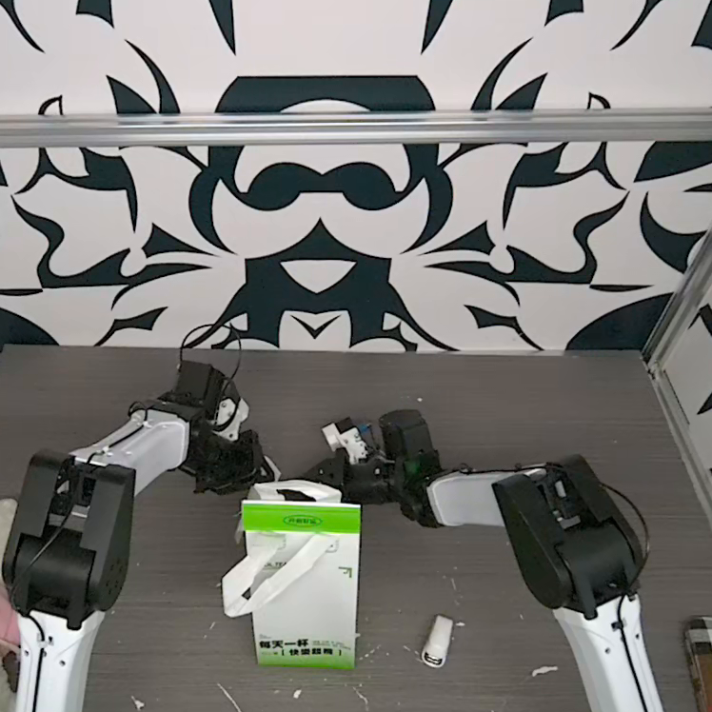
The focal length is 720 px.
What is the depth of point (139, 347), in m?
1.230
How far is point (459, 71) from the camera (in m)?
0.914
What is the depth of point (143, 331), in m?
1.225
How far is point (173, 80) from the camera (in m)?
0.913
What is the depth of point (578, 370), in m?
1.244
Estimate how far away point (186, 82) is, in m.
0.916
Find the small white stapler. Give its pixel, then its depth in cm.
(432, 656), 88.7 cm
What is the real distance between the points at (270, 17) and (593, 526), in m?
0.682
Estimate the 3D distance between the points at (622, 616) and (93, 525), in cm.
47.5
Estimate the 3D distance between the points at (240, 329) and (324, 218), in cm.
25.3
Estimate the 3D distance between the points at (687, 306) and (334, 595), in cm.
79.7
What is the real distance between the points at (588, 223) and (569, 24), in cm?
30.1
